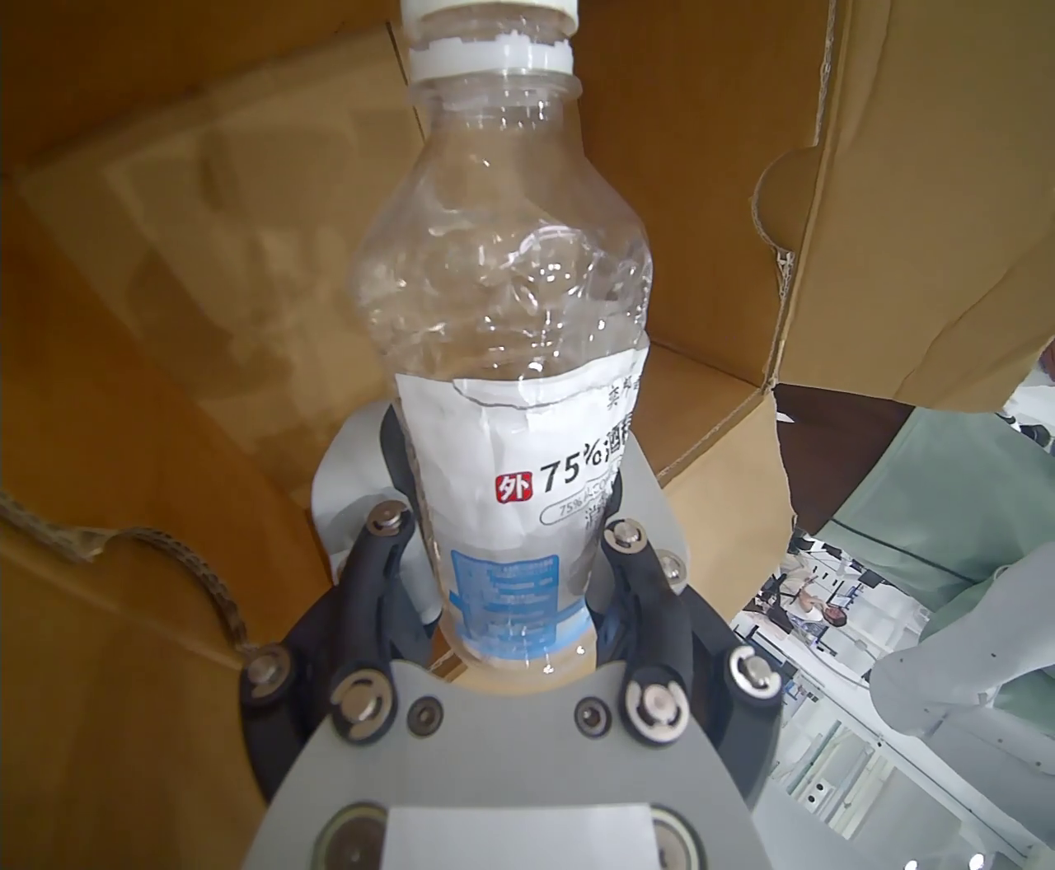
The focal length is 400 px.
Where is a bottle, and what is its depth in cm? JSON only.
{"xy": [504, 273], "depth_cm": 6.4}
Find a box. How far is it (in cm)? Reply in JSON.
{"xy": [199, 164], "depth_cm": 16.4}
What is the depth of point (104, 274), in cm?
16.1
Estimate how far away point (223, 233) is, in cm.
18.0
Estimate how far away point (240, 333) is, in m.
0.202
